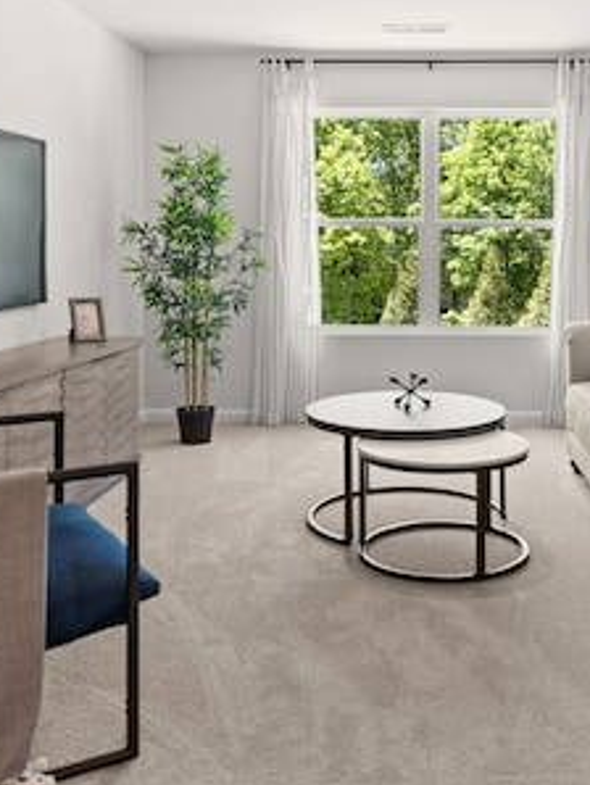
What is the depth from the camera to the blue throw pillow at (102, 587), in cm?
222.3
